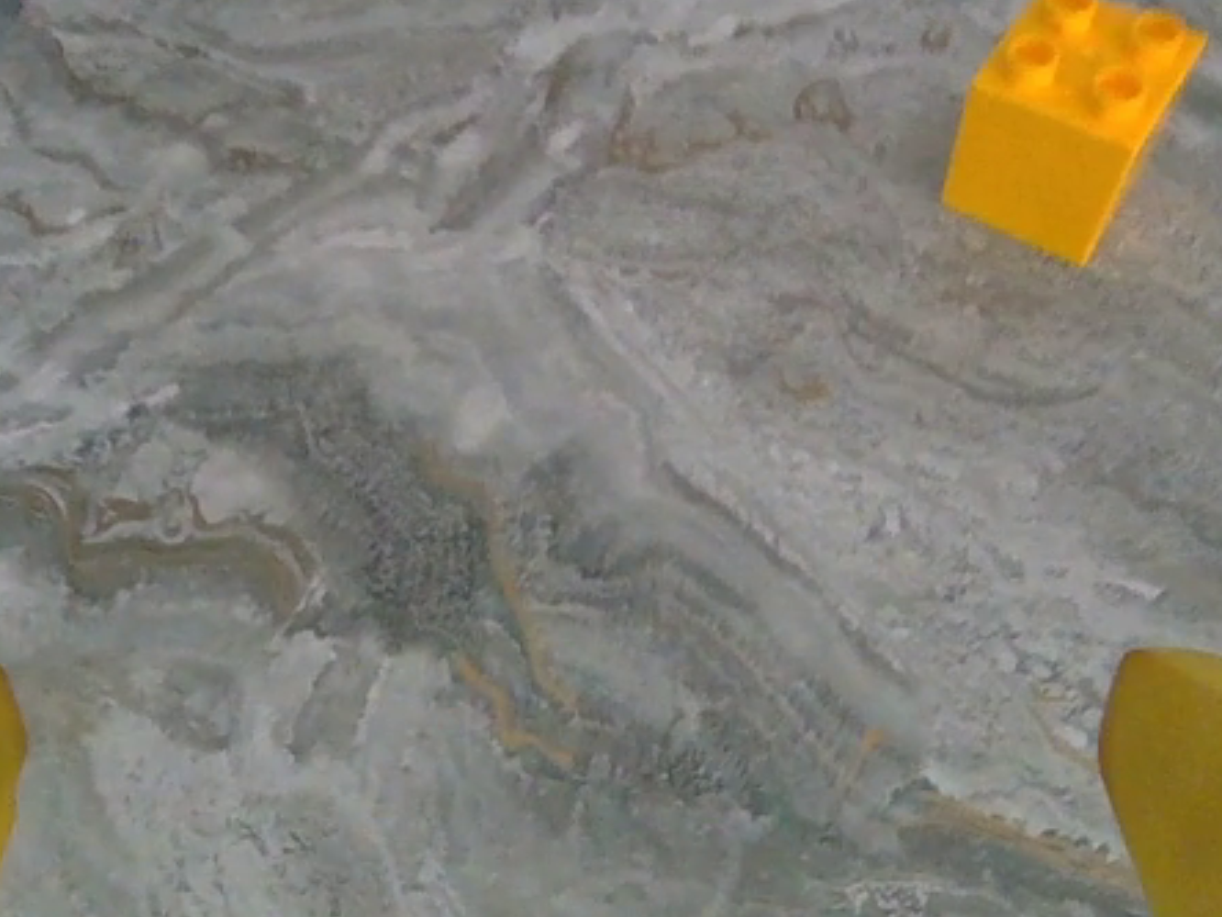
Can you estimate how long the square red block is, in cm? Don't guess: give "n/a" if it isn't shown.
n/a
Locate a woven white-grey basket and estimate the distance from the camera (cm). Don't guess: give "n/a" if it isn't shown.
n/a
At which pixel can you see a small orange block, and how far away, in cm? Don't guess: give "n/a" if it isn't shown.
(x=1072, y=119), 19.5 cm
